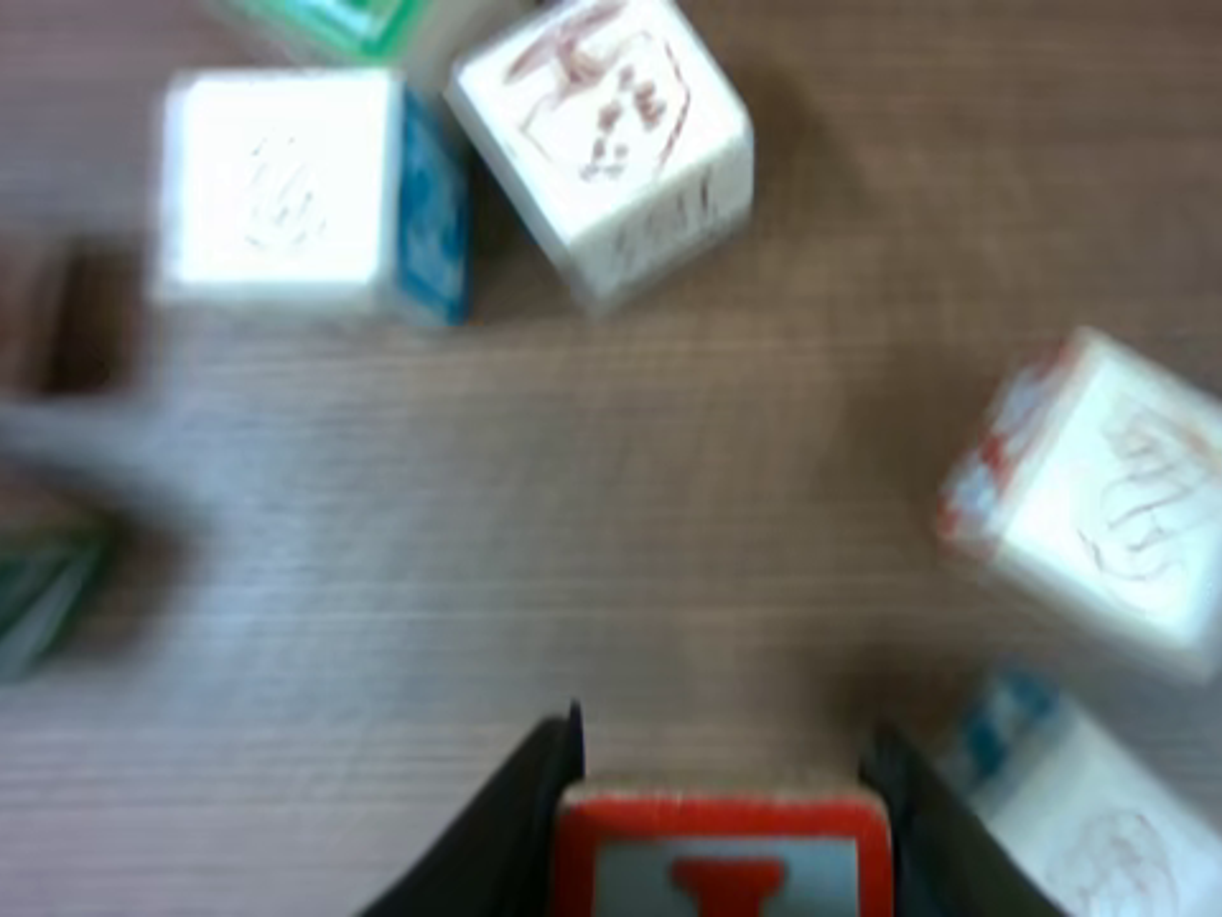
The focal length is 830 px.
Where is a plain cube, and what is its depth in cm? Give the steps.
Pixel: (311, 169)
Edges: (311, 312), (323, 73)
Size in the image = sqrt((323 - 311)**2 + (312 - 73)**2) = 239 px
True size ~ 3.3 cm
Distance from the camera = focal length * true size / size in the image = 830 * 3.3 / 239 = 11.5 cm
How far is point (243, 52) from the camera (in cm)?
14.5
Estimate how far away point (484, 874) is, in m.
0.060
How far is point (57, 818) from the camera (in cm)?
13.7
